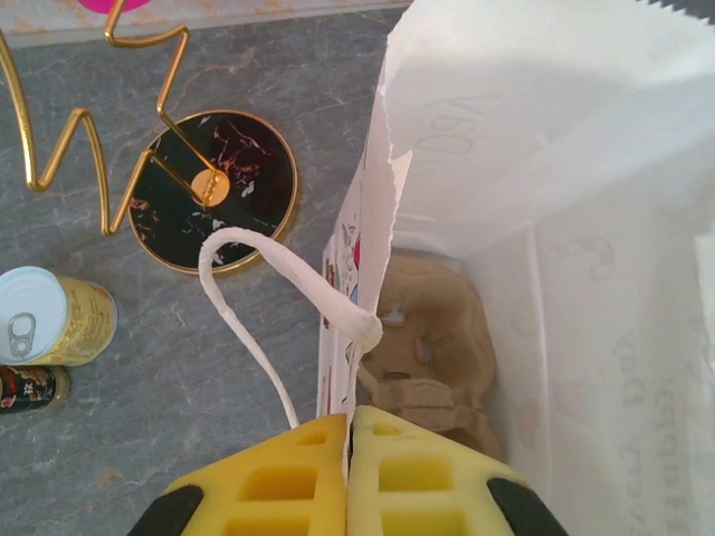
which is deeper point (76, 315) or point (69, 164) point (69, 164)
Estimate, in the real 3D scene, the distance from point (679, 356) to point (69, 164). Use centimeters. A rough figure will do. 50 centimetres
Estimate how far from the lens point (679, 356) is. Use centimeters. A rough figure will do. 17 centimetres
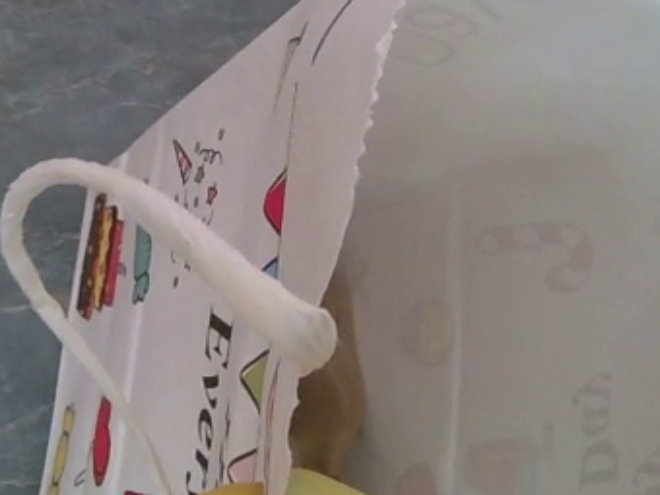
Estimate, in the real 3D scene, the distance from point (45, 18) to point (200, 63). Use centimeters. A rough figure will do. 8 centimetres
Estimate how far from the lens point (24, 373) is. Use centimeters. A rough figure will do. 35 centimetres
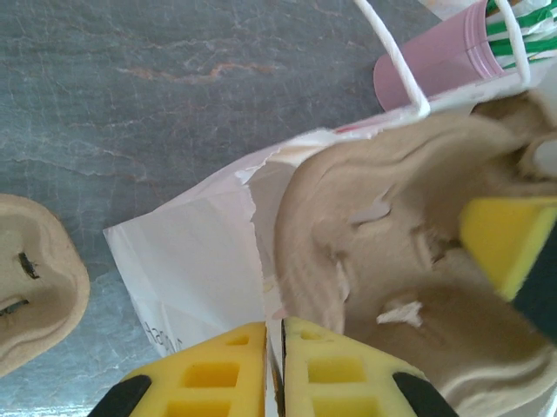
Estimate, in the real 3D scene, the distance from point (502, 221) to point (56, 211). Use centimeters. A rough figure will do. 30 centimetres
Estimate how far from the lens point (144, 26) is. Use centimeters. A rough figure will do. 33 centimetres
